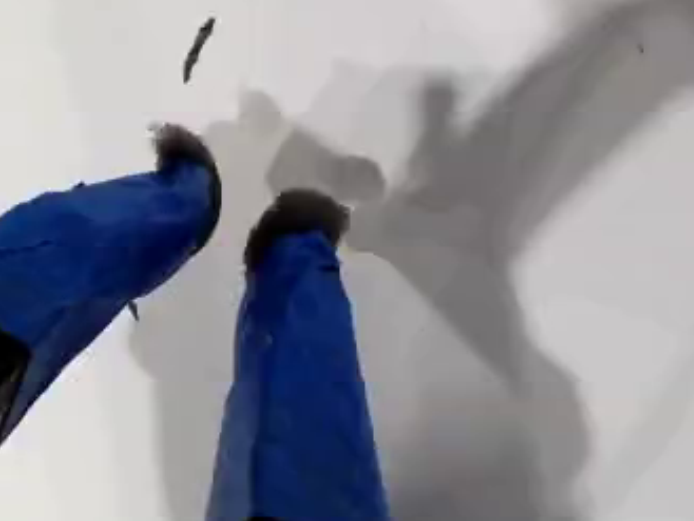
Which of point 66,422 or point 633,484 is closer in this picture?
point 633,484

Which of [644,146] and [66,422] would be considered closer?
[644,146]

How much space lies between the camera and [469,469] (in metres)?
0.174

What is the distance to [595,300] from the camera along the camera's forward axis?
0.521 feet

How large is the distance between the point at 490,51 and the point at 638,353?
0.050 meters

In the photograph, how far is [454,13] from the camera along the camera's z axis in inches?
6.35

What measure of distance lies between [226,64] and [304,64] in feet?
0.053

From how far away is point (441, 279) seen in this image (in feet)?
0.558

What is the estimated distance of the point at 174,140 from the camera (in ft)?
0.627

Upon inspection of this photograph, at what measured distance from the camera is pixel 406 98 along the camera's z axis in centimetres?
16.7

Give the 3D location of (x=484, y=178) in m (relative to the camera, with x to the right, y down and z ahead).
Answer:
(0.021, -0.013, 0.164)

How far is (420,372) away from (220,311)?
46mm

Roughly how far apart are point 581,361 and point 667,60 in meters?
0.046

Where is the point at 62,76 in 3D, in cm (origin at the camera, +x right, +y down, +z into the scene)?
(-5.6, -3.6, 20.1)

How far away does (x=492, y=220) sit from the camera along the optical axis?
164 mm

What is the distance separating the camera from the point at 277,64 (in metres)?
0.178

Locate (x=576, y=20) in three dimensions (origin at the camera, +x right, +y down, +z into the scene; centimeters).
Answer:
(3.2, -3.4, 15.3)

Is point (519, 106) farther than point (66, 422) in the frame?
No

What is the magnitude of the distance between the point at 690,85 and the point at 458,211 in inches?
1.50

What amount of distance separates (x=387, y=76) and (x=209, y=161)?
0.038m

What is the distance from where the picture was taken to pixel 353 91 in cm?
17.2
